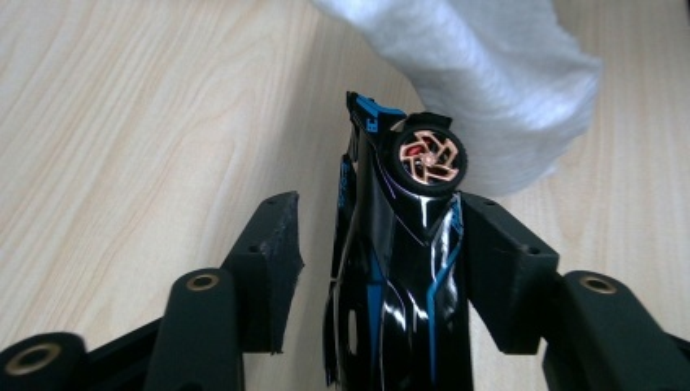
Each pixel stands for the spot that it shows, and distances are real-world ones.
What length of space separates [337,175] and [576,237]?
0.358 feet

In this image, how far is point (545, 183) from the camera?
0.535 ft

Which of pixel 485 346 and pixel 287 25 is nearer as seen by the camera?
pixel 485 346

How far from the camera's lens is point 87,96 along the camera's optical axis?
0.604 feet

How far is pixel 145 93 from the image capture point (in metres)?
0.185

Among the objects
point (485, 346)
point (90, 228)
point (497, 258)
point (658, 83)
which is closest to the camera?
point (497, 258)

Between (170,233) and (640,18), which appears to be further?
(640,18)

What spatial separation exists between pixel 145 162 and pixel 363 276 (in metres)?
0.139

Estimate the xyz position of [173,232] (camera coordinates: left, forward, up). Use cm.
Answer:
(7.6, 15.7, -1.6)

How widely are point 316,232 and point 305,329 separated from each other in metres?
0.041

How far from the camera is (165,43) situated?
0.646ft

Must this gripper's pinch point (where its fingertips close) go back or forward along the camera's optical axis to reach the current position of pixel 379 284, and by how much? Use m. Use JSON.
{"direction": "back", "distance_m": 0.037}

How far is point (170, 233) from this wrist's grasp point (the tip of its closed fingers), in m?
0.098

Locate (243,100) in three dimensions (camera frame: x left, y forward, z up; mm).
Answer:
(52, 182, 49)

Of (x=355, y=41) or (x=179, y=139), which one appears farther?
(x=355, y=41)

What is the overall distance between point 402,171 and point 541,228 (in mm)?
107

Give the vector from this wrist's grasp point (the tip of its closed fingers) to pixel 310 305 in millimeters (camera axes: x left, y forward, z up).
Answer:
(24, 31, -37)

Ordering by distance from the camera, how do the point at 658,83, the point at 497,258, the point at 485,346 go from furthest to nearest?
the point at 658,83
the point at 485,346
the point at 497,258

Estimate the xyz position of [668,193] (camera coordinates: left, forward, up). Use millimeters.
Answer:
(-148, 161, 1)

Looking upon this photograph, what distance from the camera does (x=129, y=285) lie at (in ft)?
0.487

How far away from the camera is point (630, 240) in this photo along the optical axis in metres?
0.153

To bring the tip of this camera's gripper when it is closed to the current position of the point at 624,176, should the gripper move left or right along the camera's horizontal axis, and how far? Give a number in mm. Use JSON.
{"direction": "right", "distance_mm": 121}

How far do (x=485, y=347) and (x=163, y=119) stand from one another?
0.595ft

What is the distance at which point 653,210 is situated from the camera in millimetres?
157

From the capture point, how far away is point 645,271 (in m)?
0.148

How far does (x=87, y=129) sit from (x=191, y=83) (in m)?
0.056

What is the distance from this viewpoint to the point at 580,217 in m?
0.157
